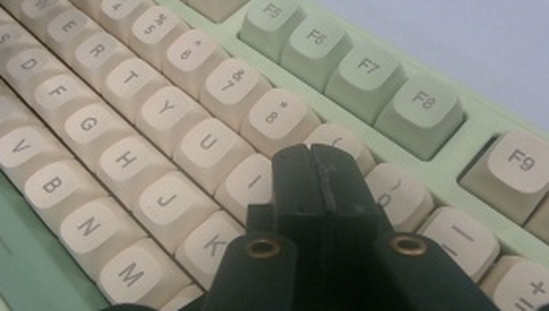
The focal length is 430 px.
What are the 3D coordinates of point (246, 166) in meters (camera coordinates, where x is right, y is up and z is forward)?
(-0.007, -0.003, 0.115)

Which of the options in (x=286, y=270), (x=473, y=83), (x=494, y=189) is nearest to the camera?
(x=286, y=270)

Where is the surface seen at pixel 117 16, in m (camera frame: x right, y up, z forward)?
(-0.054, 0.047, 0.150)

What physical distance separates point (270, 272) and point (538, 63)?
0.159 meters

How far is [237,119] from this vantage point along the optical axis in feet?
0.412

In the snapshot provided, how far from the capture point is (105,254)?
0.348 feet

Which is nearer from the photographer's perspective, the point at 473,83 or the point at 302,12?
the point at 302,12

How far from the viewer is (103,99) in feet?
0.469

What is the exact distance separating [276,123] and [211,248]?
0.126 ft

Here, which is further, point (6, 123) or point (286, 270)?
point (6, 123)

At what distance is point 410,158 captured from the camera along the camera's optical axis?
0.116 m

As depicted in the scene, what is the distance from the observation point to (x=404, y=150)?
0.118m

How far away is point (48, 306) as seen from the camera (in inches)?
4.05

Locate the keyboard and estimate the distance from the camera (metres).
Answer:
(158, 75), 0.137 metres

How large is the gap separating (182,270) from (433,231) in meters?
0.062

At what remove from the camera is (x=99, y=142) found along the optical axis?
0.125m

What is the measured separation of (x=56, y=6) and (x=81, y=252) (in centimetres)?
10.0

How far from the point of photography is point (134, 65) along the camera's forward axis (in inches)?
5.48
